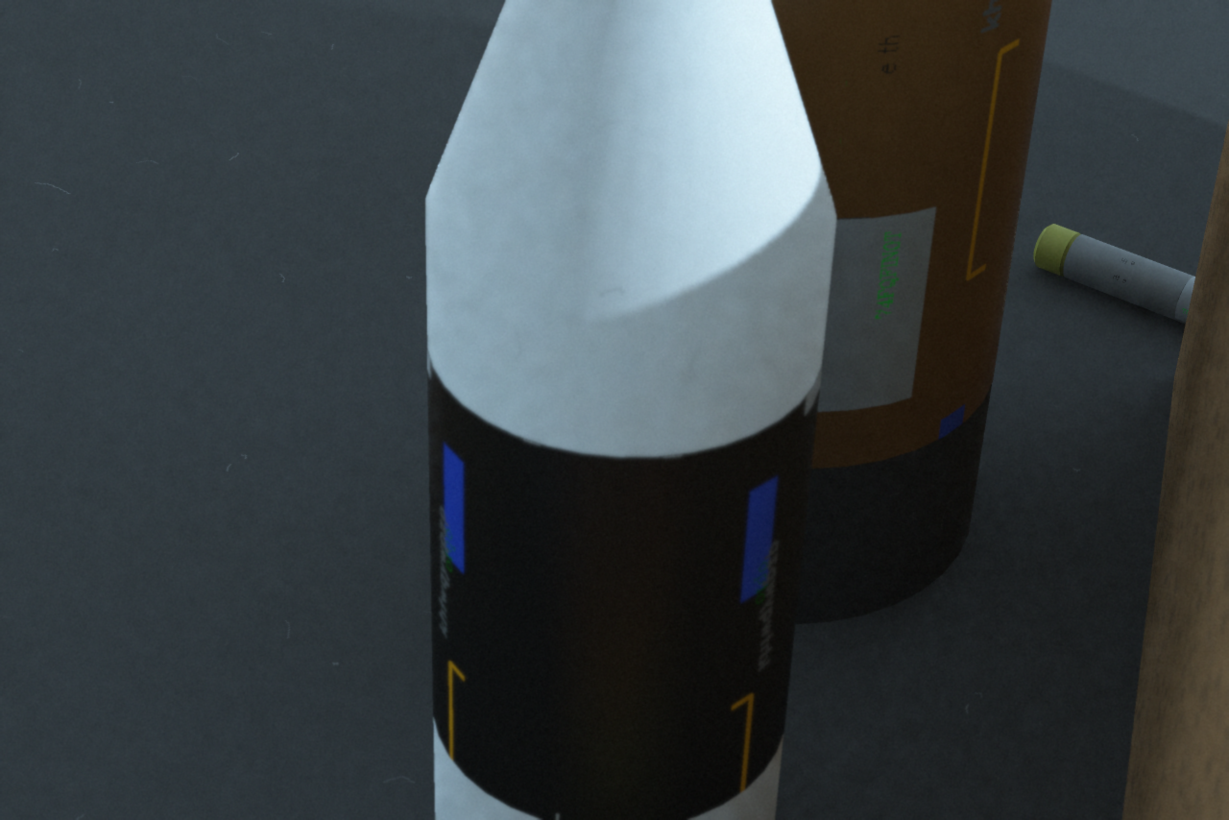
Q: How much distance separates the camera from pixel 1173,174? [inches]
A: 25.0 in
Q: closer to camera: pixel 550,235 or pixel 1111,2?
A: Pixel 550,235
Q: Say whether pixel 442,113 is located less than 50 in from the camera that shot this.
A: Yes
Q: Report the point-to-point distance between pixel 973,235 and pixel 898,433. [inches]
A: 1.7 in
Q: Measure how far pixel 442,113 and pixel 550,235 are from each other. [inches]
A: 13.2 in
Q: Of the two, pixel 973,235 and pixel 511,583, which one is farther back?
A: Pixel 973,235
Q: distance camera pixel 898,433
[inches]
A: 18.1 in
